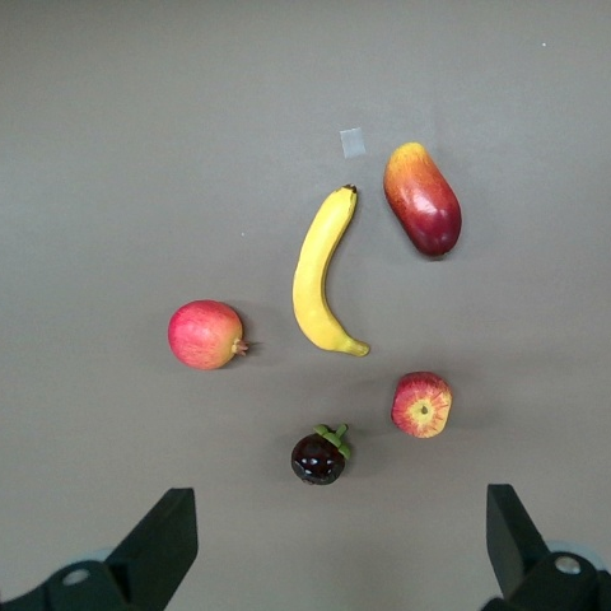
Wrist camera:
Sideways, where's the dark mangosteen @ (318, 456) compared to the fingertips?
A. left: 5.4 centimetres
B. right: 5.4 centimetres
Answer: A
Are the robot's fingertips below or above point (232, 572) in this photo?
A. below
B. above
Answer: B
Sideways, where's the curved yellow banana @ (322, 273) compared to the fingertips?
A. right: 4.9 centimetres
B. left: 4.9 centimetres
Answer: B
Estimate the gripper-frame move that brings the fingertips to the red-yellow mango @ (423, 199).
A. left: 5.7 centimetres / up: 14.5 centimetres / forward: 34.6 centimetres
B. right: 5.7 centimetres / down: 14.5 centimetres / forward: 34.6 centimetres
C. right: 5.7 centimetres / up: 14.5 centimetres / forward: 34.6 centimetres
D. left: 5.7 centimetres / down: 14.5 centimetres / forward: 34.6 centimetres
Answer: C
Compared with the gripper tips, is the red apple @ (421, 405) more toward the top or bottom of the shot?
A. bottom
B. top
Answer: B
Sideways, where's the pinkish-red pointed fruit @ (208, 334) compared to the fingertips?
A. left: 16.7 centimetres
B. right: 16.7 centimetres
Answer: A
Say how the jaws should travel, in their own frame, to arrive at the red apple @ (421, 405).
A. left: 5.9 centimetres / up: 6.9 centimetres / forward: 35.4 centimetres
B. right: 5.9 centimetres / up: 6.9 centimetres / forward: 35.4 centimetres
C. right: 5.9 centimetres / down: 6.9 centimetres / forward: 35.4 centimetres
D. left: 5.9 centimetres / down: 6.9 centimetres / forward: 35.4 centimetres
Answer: C
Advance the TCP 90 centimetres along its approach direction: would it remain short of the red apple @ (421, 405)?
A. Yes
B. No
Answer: B
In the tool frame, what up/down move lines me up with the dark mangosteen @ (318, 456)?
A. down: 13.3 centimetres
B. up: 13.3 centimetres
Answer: A
